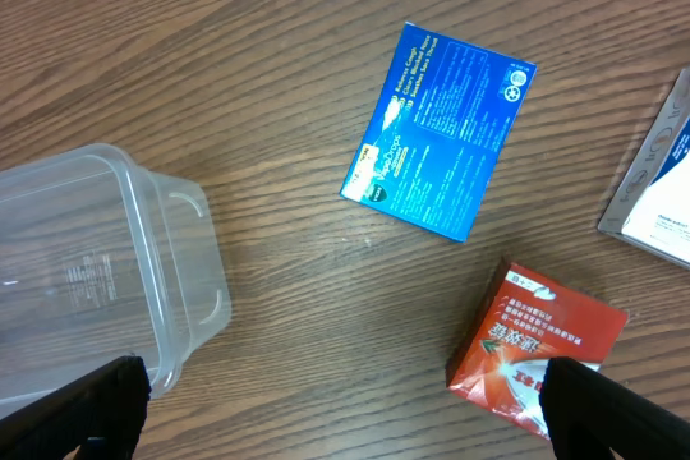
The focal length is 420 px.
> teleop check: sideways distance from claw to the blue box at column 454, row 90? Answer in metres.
right by 0.067
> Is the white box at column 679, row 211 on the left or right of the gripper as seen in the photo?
right
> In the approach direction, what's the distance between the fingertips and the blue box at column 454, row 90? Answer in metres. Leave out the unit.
0.186
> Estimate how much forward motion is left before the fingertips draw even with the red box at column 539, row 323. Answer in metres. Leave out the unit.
0.124
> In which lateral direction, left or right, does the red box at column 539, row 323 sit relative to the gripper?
right
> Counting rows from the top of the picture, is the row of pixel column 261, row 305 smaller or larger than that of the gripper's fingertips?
smaller
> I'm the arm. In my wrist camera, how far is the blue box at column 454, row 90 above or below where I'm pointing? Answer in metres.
up by 0.044
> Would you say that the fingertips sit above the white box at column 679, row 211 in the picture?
no
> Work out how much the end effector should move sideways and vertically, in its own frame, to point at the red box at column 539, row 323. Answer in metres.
right by 0.116, down by 0.079
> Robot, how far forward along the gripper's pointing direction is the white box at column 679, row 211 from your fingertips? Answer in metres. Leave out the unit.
0.134
